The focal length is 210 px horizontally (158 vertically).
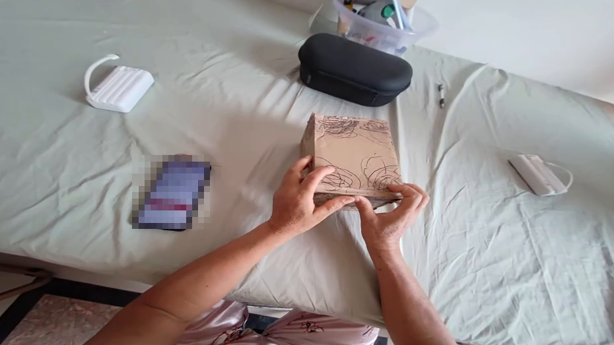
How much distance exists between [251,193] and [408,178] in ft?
1.144

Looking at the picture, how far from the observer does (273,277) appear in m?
0.293

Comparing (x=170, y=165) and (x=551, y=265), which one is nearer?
(x=170, y=165)

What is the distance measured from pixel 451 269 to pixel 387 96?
543 millimetres

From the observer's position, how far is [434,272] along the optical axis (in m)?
0.354

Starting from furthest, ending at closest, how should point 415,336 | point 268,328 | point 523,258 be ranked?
point 523,258
point 268,328
point 415,336

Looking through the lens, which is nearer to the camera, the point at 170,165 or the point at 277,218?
the point at 277,218

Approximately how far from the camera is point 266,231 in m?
0.280

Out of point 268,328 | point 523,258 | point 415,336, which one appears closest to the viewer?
point 415,336

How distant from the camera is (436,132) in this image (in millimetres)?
615

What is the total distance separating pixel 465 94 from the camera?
77.9cm

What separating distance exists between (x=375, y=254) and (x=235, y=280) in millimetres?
208

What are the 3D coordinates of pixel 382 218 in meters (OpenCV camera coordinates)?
(0.109, 0.087, 0.294)

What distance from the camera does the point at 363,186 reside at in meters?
0.308

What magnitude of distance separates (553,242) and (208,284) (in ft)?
2.358

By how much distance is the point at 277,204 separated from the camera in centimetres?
30.0

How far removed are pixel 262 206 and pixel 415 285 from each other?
0.947 feet

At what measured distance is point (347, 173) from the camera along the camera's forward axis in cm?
31.5

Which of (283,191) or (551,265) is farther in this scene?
(551,265)

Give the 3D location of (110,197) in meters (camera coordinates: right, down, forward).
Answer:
(-0.320, 0.054, 0.318)

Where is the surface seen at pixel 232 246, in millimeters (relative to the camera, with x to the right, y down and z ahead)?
(-105, 137, 269)

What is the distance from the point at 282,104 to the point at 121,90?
0.322 meters

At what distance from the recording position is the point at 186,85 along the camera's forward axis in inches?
20.70
